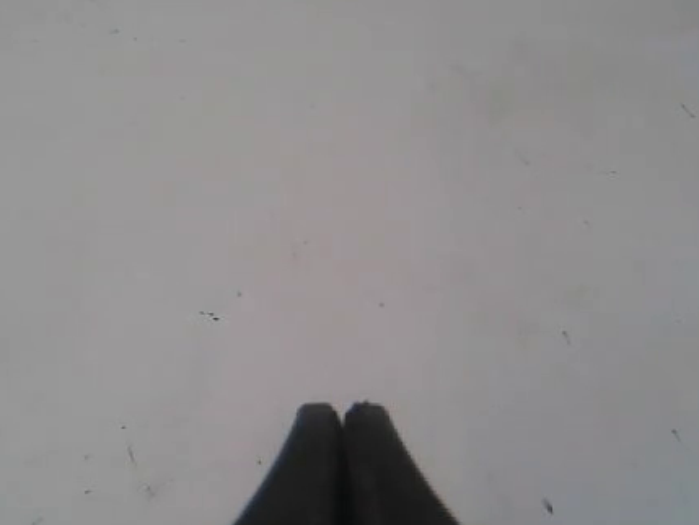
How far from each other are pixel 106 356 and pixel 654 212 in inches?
9.94

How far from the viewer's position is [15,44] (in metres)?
0.488

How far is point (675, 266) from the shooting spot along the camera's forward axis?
1.157 feet

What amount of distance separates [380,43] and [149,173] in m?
0.183

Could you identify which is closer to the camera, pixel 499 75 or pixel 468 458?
pixel 468 458

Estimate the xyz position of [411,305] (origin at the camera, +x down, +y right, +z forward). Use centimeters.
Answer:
(1.8, 2.6, 33.3)

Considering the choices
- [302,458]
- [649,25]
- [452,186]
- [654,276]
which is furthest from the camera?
[649,25]

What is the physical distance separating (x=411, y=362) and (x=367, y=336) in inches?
0.83

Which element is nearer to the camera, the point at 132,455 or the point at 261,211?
the point at 132,455

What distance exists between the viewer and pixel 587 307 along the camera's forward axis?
0.334 meters

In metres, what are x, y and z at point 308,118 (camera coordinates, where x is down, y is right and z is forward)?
(-0.078, -0.022, 0.433)

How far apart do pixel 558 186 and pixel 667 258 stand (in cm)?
6.3

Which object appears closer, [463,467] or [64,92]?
[463,467]

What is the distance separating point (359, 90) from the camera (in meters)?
0.455

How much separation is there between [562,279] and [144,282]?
0.585 feet

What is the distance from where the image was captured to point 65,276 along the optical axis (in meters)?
0.341

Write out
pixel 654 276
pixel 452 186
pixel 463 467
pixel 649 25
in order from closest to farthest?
pixel 463 467
pixel 654 276
pixel 452 186
pixel 649 25

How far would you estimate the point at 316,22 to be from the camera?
518 millimetres

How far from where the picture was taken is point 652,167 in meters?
0.404

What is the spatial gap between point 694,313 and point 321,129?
0.203 metres

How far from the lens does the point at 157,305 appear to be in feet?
1.081

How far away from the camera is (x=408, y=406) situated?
0.971 feet

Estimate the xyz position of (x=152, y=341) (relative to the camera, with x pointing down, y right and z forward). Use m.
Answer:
(0.031, -0.078, 0.316)
